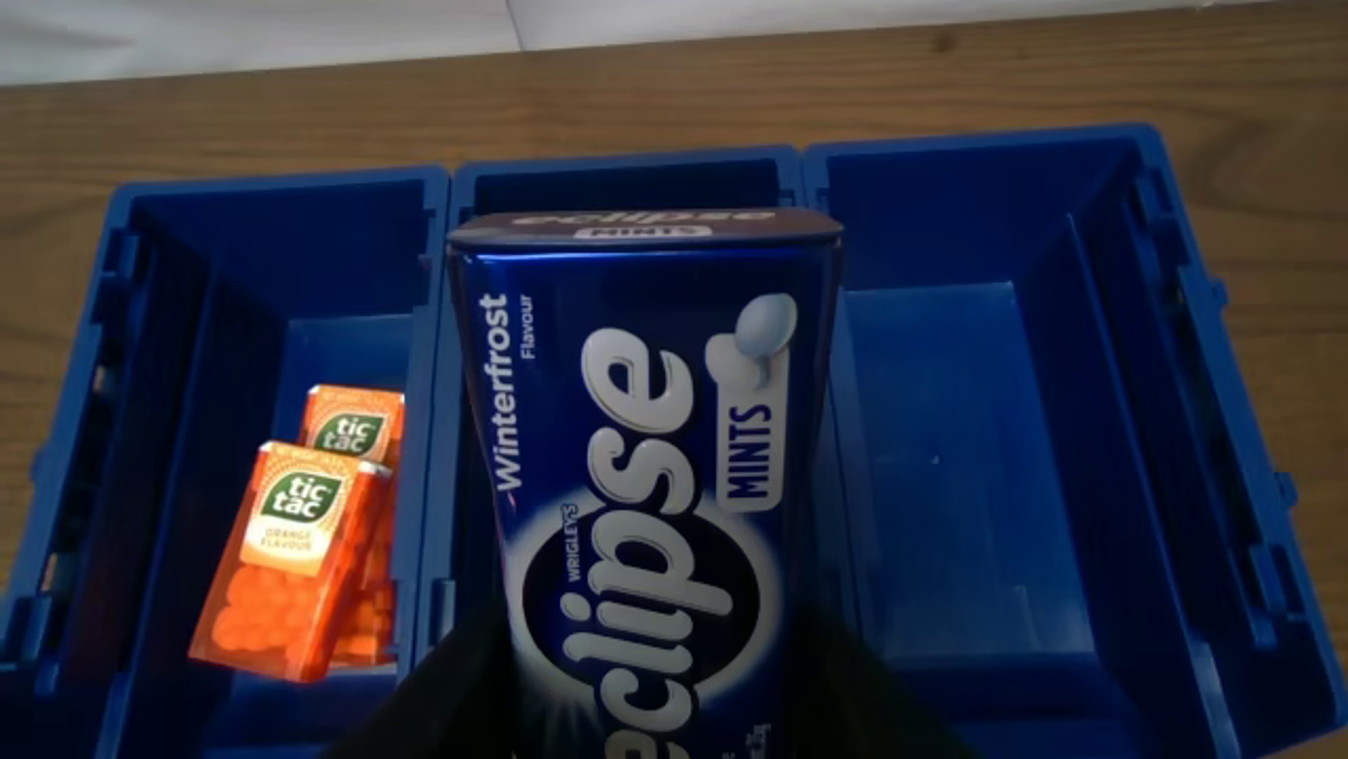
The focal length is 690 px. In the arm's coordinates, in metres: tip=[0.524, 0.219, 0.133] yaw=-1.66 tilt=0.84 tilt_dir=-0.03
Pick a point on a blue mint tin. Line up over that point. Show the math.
Blue mint tin: pixel (641, 485)
Spot straight below the gripper: (671, 598)
Gap right in the image ≈ -0.002 m
Gap up in the image ≈ 0.009 m
Image right, in the arm's axes = (cos(yaw), sin(yaw)) = (cos(-1.66), sin(-1.66)) = (-0.089, -0.996)
Image up, in the arm's axes = (-sin(yaw), cos(yaw)) = (0.996, -0.089)
Move = gap right × image right + gap up × image up = -0.002 × (-0.089, -0.996) + 0.009 × (0.996, -0.089) = (0.009, 0.001) m
Goal = tip + move = (0.524, 0.219) + (0.009, 0.001) = (0.533, 0.220) m
Length of the move = √(0.009² + 0.001²) = 0.009 m
Lined up to begin with (within 0.02 m)? 0.009 < 0.02, so yes
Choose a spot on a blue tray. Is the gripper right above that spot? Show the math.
Blue tray: pixel (811, 180)
Spot straight below the gripper: (671, 598)
Gap right in the image ≈ 0.032 m
Gap up in the image ≈ 0.114 m
Image right, in the arm's axes = (cos(yaw), sin(yaw)) = (cos(-1.66), sin(-1.66)) = (-0.089, -0.996)
Image up, in the arm's axes = (-sin(yaw), cos(yaw)) = (0.996, -0.089)
Move = gap right × image right + gap up × image up = 0.032 × (-0.089, -0.996) + 0.114 × (0.996, -0.089) = (0.111, -0.042) m
Goal = tip + move = (0.524, 0.219) + (0.111, -0.042) = (0.635, 0.177) m
Length of the move = √(0.111² + (-0.042)²) = 0.119 m
Lined up (within 0.02 m)? 0.119 ≥ 0.02, so no
